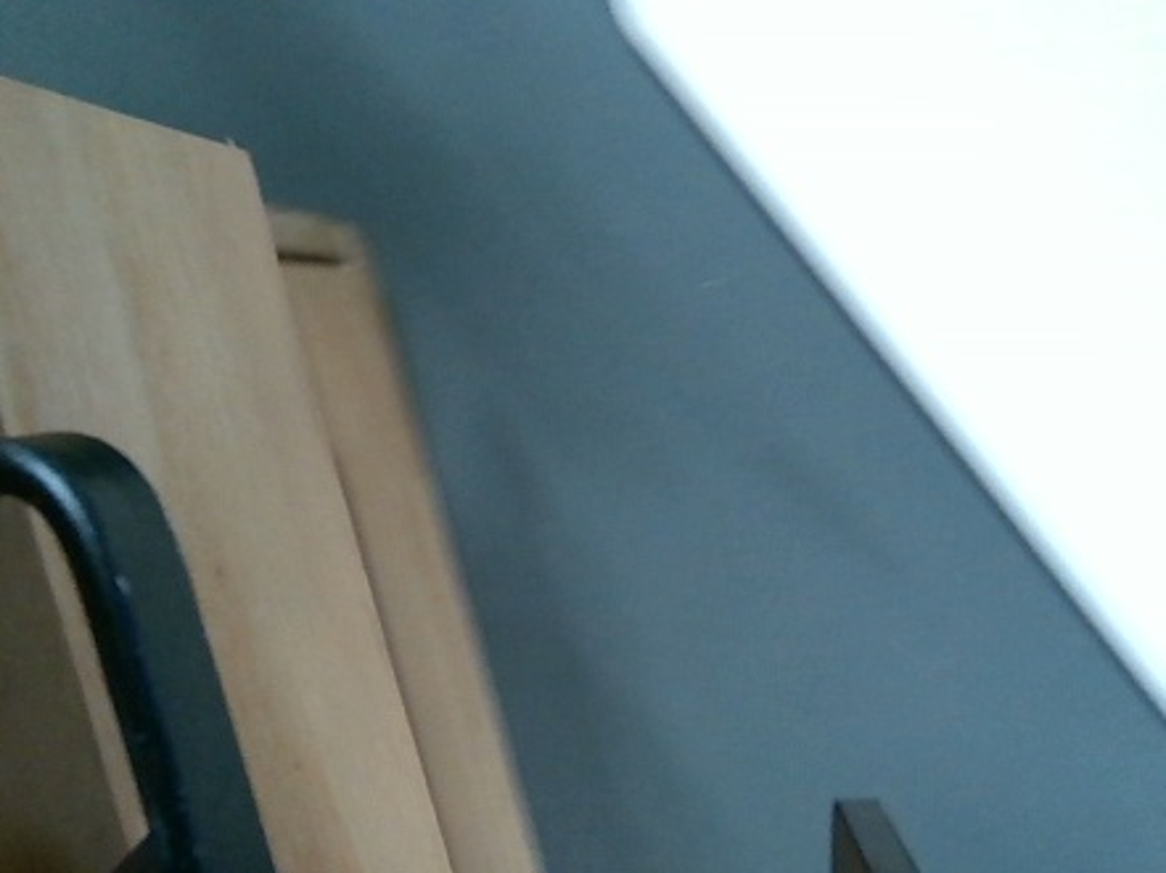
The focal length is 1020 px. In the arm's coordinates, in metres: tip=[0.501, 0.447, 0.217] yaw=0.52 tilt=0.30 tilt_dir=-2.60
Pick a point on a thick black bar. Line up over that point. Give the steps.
Thick black bar: pixel (88, 493)
Spot straight below the gripper: (750, 532)
Offset right in the picture ≈ -0.036 m
Offset up in the picture ≈ 0.055 m
Picture right, in the arm's axes = (cos(yaw), sin(yaw)) = (cos(0.52), sin(0.52)) = (0.868, 0.497)
Picture up, in the arm's axes = (-sin(yaw), cos(yaw)) = (-0.497, 0.868)
Move = offset right · picture right + offset up · picture up = -0.036 · (0.868, 0.497) + 0.055 · (-0.497, 0.868) = (-0.059, 0.030) m
New position = tip + move = (0.501, 0.447) + (-0.059, 0.030) = (0.442, 0.477) m
Length of the move = √((-0.059)² + 0.030²) = 0.066 m
Lined up already (within 0.02 m)? 0.066 ≥ 0.02, so no
